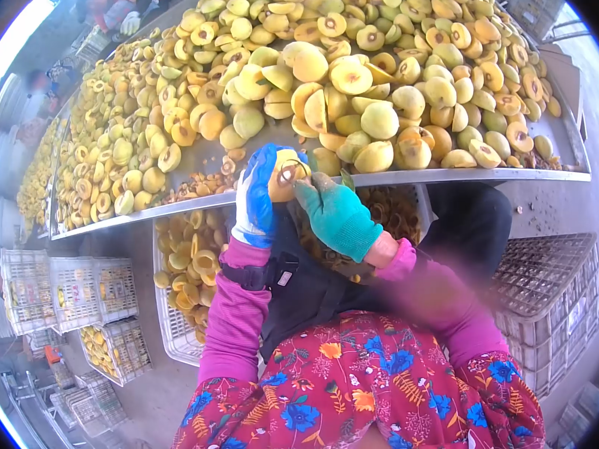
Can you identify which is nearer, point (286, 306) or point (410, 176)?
point (410, 176)

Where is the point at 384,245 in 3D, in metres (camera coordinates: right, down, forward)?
(0.098, 0.023, 0.251)

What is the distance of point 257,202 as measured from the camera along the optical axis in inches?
10.63

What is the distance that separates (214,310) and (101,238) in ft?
4.758

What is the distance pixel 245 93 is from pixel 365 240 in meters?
0.358

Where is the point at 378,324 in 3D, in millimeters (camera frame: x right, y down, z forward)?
(107, 134, 277)

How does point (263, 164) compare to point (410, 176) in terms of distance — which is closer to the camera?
point (263, 164)

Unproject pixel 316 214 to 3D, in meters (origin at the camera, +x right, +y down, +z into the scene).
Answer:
(0.019, -0.012, 0.264)

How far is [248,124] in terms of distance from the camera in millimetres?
433

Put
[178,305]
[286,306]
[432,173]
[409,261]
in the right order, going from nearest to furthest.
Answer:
[409,261] → [432,173] → [286,306] → [178,305]

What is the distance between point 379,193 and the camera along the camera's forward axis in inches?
23.41

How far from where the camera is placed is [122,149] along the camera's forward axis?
1.612 feet

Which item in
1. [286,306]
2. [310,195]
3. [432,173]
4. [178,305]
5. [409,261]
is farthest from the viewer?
[178,305]

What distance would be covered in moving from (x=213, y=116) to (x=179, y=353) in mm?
759

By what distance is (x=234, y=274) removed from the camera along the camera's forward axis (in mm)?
299

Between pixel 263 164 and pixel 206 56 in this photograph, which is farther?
pixel 206 56

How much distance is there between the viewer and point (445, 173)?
12.59 inches

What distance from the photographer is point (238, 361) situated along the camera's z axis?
276 mm

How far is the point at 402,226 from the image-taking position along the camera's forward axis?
22.01 inches

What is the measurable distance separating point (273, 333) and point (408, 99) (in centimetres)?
50.0

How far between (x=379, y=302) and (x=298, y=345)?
19.5 cm

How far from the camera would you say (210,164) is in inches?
19.03

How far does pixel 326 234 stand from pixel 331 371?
15.5 centimetres
